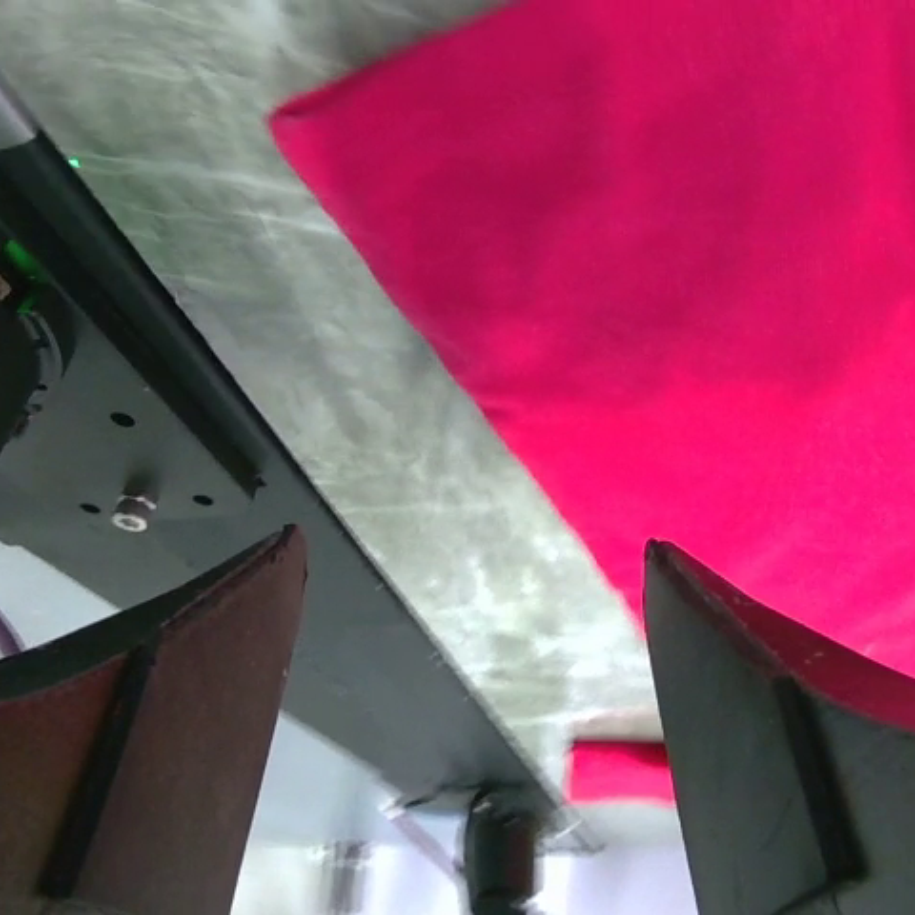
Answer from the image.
Tell me whether the jaws would still fall short of the cloth at [761, 267] once pushed 10 centimetres along their axis.
A: No
B: Yes
A: No
